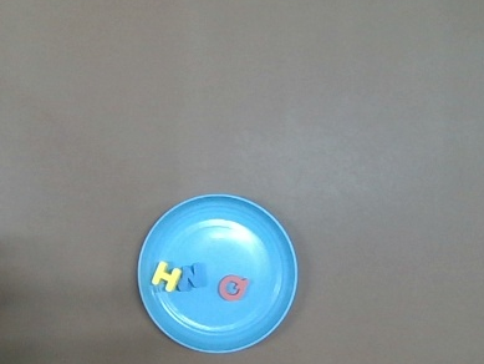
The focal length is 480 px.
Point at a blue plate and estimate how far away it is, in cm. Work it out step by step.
Location: (217, 261)
Opposite edges: (138, 273), (296, 273)
Size in pixels = 296 - 138 = 158 px
Actual size: about 19.7 cm
Distance from the camera = focal length * actual size / size in pixels = 480 * 19.7 / 158 = 59.8 cm
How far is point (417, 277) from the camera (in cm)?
61.1
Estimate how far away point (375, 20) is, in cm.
60.2
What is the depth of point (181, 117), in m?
0.62
